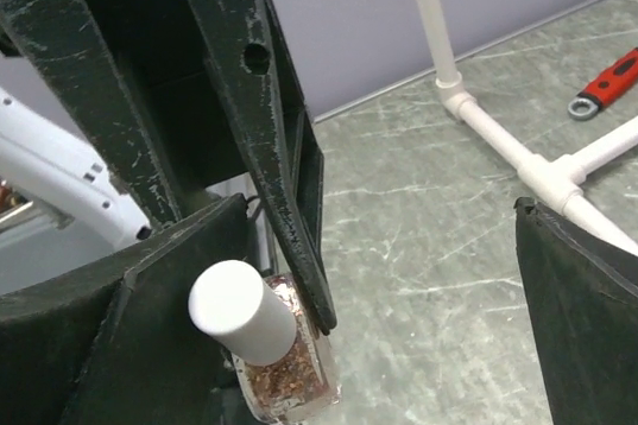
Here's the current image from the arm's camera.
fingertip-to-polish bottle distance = 2 in
